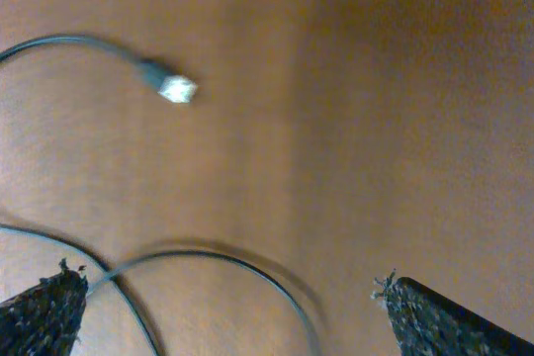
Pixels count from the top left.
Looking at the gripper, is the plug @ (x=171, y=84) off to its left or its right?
Left.
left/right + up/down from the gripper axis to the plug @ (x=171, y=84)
Left: 4.5 centimeters, up: 3.6 centimeters.
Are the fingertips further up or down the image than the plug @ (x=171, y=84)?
Down.
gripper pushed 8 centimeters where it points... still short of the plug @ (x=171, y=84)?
Yes.
